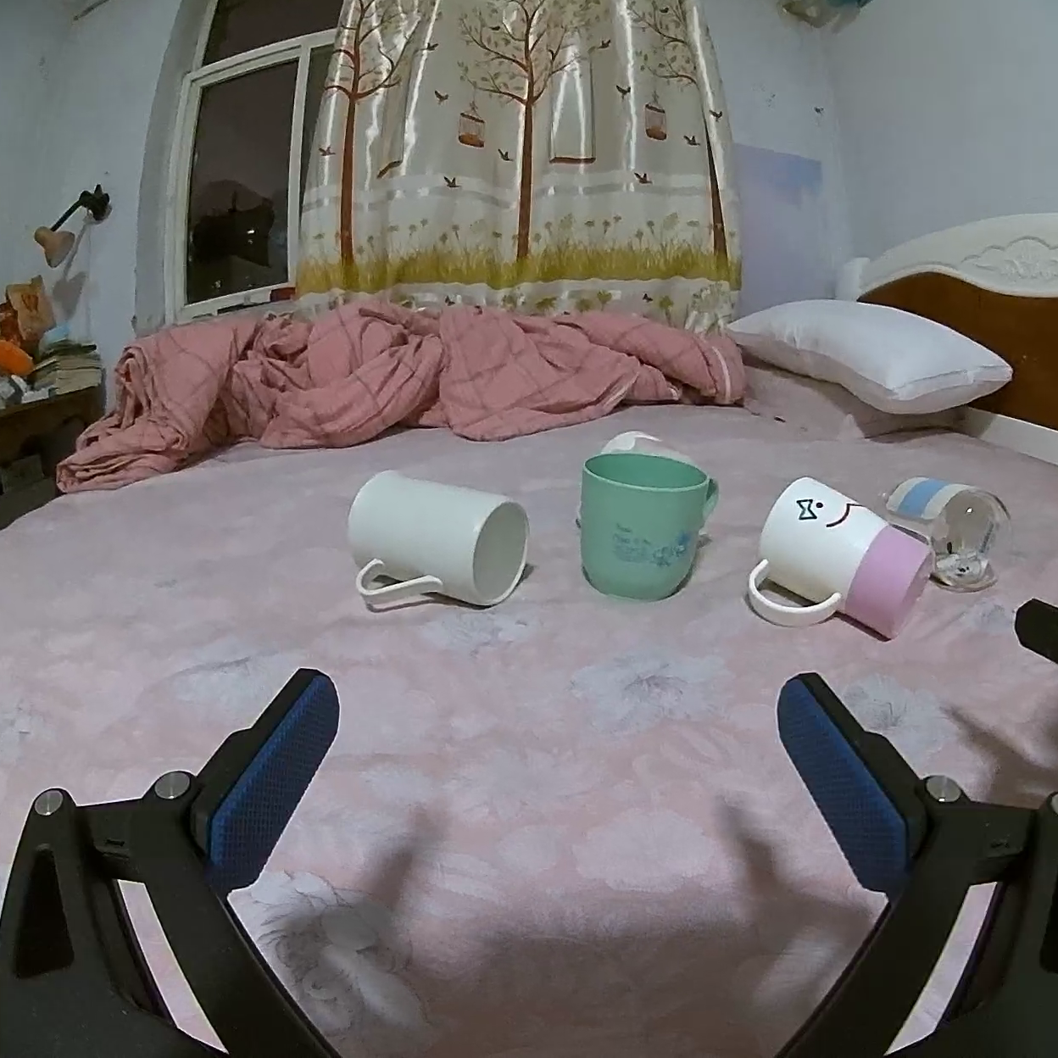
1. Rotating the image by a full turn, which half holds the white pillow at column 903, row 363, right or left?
right
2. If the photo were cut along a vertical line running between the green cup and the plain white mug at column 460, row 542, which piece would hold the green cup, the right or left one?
right
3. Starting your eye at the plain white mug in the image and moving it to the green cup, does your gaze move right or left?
right
